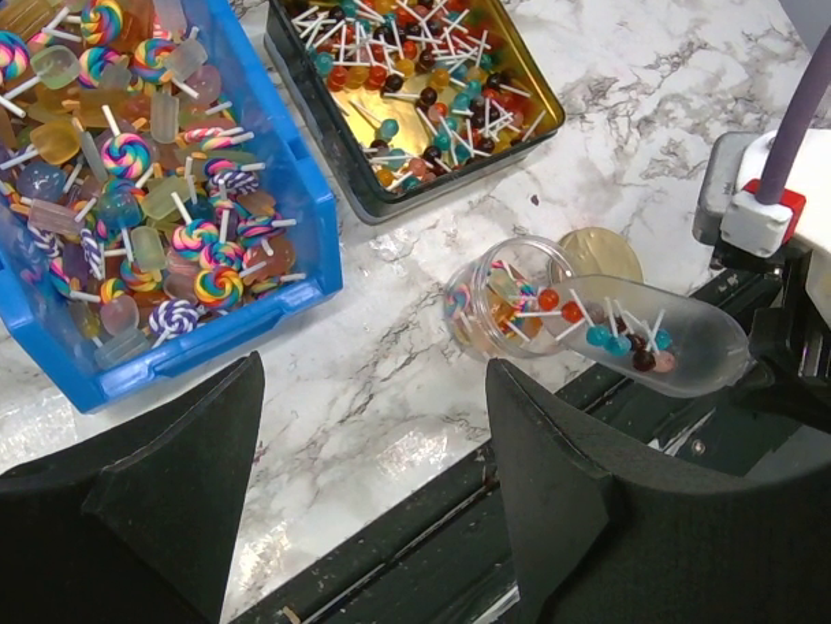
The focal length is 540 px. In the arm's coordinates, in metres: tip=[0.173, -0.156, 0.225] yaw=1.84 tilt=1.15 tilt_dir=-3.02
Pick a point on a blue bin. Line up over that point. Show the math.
Blue bin: pixel (12, 268)
Spot straight below the gripper: (286, 412)
Gap right in the image: about -0.127 m
Gap up in the image: about 0.051 m
Image right, in the arm's axes = (cos(yaw), sin(yaw)) = (cos(1.84), sin(1.84)) = (-0.266, 0.964)
Image up, in the arm's axes = (-sin(yaw), cos(yaw)) = (-0.964, -0.266)
Move = gap right * image right + gap up * image up = -0.127 * (-0.266, 0.964) + 0.051 * (-0.964, -0.266) = (-0.015, -0.136) m
New position = tip + move = (0.173, -0.156) + (-0.015, -0.136) = (0.158, -0.292) m
Distance to move = sqrt((-0.015)^2 + (-0.136)^2) = 0.137 m
Lined up before moving (within 0.02 m)? 0.137 >= 0.02, so no
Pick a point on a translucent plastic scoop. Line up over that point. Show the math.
Translucent plastic scoop: pixel (671, 342)
Spot straight below the gripper: (286, 412)
Gap right in the image: about 0.215 m
Gap up in the image: about 0.038 m
Image right, in the arm's axes = (cos(yaw), sin(yaw)) = (cos(1.84), sin(1.84)) = (-0.266, 0.964)
Image up, in the arm's axes = (-sin(yaw), cos(yaw)) = (-0.964, -0.266)
Move = gap right * image right + gap up * image up = 0.215 * (-0.266, 0.964) + 0.038 * (-0.964, -0.266) = (-0.094, 0.197) m
New position = tip + move = (0.173, -0.156) + (-0.094, 0.197) = (0.079, 0.041) m
Distance to move = sqrt((-0.094)^2 + 0.197^2) = 0.218 m
Lined up before moving (within 0.02 m)? 0.218 >= 0.02, so no
